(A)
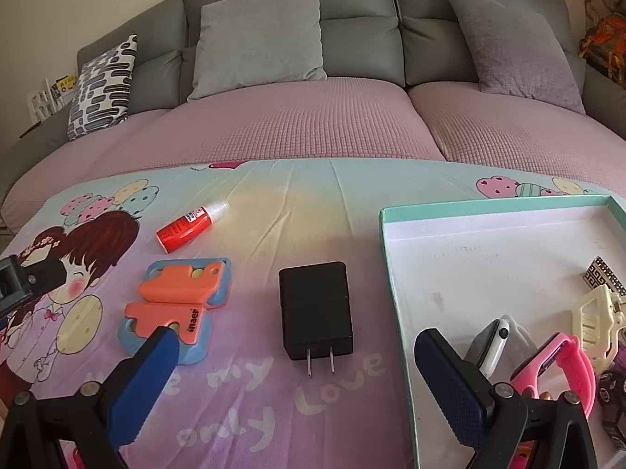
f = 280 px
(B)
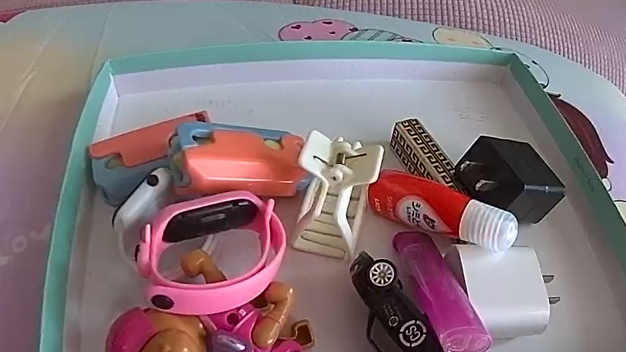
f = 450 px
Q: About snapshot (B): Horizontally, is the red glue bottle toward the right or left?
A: right
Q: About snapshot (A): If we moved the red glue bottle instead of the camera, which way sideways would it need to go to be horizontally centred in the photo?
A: right
